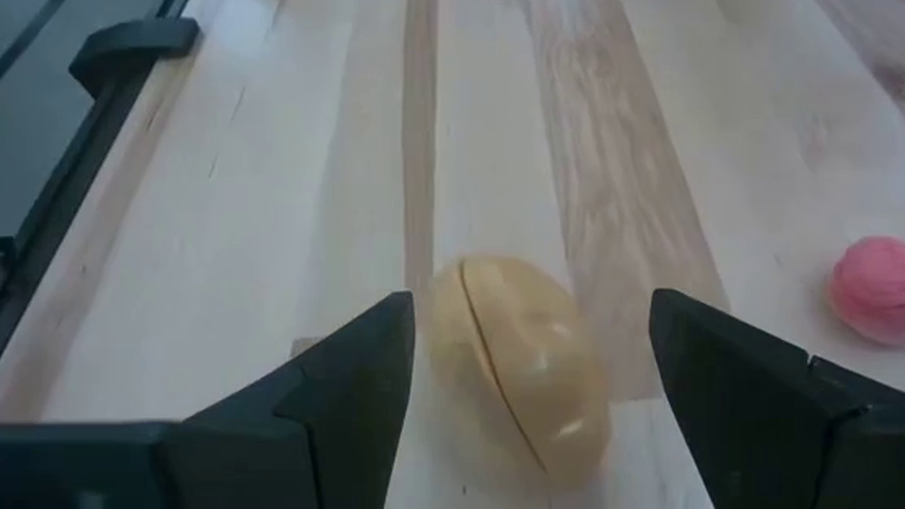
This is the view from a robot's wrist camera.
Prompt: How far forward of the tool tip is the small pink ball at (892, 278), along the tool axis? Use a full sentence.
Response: Moving straight along its axis, the tool tip reaches the level of the small pink ball at (892, 278) after 2.9 centimetres.

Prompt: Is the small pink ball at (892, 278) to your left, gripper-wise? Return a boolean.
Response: False

